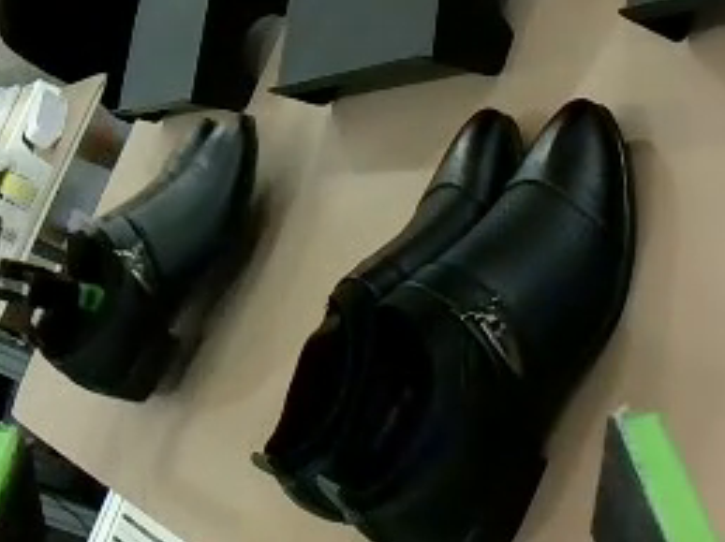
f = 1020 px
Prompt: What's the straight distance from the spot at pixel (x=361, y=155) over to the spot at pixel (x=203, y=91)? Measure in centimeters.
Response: approximately 26.6 centimetres

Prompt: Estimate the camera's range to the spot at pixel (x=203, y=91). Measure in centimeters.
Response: approximately 100.7 centimetres

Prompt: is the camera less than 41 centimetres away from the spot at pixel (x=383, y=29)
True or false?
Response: false

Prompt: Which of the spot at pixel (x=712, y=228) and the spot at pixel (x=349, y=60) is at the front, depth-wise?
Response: the spot at pixel (x=712, y=228)

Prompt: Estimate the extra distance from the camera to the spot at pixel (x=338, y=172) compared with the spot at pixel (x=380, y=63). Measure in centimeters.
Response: approximately 11.2 centimetres

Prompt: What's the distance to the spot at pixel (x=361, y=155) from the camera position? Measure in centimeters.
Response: approximately 81.4 centimetres

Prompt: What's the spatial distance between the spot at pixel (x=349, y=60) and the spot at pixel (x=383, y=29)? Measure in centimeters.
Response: approximately 4.3 centimetres

